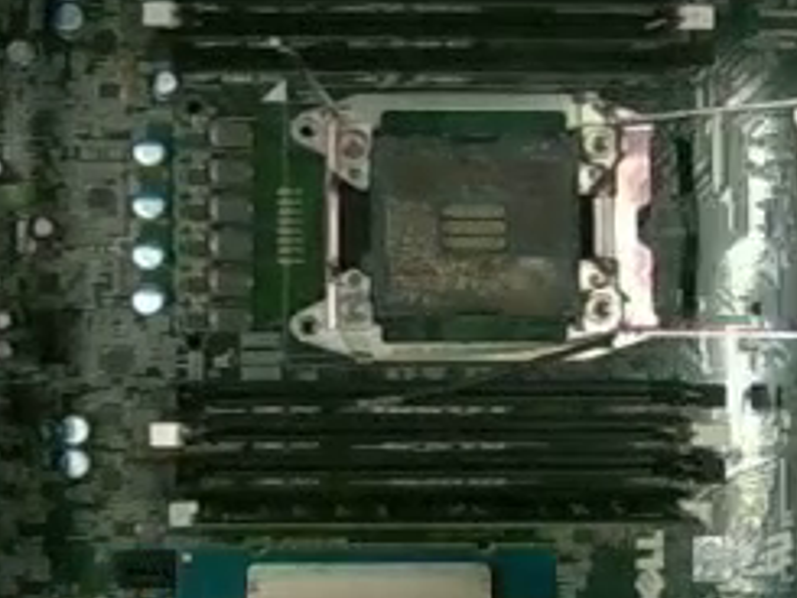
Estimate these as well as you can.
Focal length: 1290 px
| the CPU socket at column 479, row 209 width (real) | 88 millimetres. |
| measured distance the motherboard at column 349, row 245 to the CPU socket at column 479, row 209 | 38 millimetres. |
